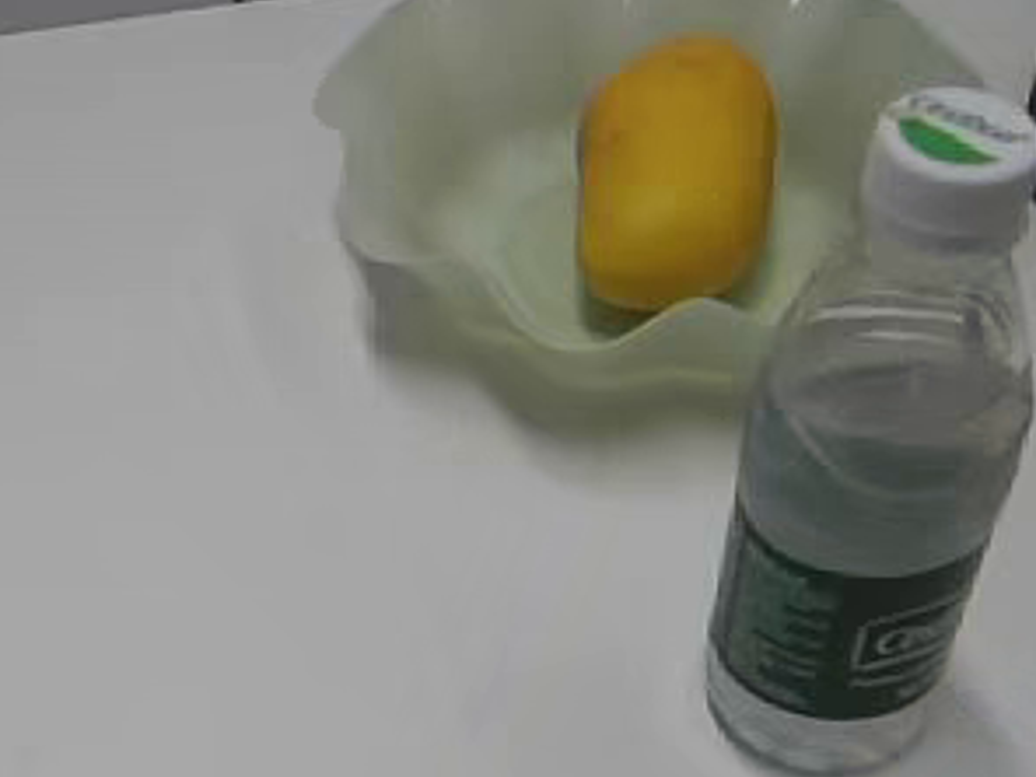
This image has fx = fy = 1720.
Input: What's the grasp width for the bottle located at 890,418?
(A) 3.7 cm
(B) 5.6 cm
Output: B
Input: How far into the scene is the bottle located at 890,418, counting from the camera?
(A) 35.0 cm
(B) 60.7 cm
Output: A
